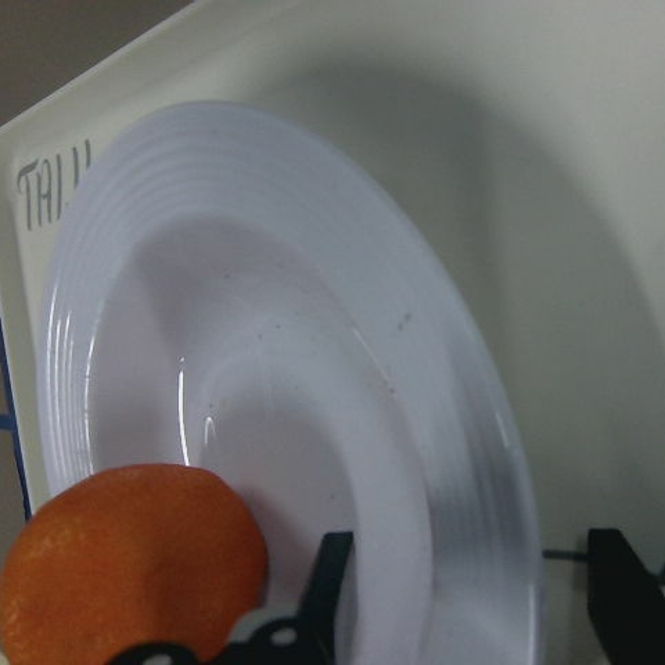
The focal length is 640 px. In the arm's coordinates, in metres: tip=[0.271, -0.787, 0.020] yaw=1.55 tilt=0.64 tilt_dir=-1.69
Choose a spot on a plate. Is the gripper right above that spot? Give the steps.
Plate: pixel (255, 324)
Going straight down, the gripper lands at: (470, 564)
Offset right in the picture ~ -0.086 m
Offset up in the picture ~ 0.059 m
Picture right, in the arm's axes = (cos(yaw), sin(yaw)) = (cos(1.55), sin(1.55)) = (0.021, 1.000)
Picture up, in the arm's axes = (-sin(yaw), cos(yaw)) = (-1.000, 0.021)
Move = offset right * picture right + offset up * picture up = -0.086 * (0.021, 1.000) + 0.059 * (-1.000, 0.021) = (-0.061, -0.085) m
Target = tip + move = (0.271, -0.787) + (-0.061, -0.085) = (0.210, -0.872) m
Distance to move = sqrt((-0.061)**2 + (-0.085)**2) = 0.105 m
Lined up (within 0.02 m)? 0.105 >= 0.02, so no
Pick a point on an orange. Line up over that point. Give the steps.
Orange: pixel (147, 553)
Going straight down, the gripper lands at: (470, 564)
Offset right in the picture ~ -0.082 m
Offset up in the picture ~ -0.003 m
Picture right, in the arm's axes = (cos(yaw), sin(yaw)) = (cos(1.55), sin(1.55)) = (0.021, 1.000)
Picture up, in the arm's axes = (-sin(yaw), cos(yaw)) = (-1.000, 0.021)
Move = offset right * picture right + offset up * picture up = -0.082 * (0.021, 1.000) + (-0.003) * (-1.000, 0.021) = (0.001, -0.082) m
Target = tip + move = (0.271, -0.787) + (0.001, -0.082) = (0.272, -0.869) m
Distance to move = sqrt(0.001**2 + (-0.082)**2) = 0.082 m
Lined up to begin with (within 0.02 m)? 0.082 >= 0.02, so no
